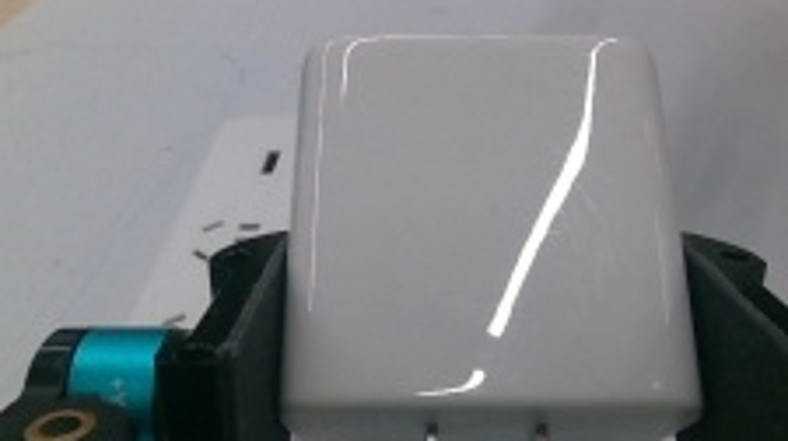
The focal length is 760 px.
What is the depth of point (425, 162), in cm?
10.0
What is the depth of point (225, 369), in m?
0.07
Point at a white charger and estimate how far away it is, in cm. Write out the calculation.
Pixel: (488, 330)
Endpoints: (288, 301), (684, 301)
Size in pixels = 684 - 288 = 396 px
Physical size: about 4.8 cm
Distance = focal length * physical size / size in pixels = 760 * 4.8 / 396 = 9.2 cm
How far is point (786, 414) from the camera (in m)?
0.07
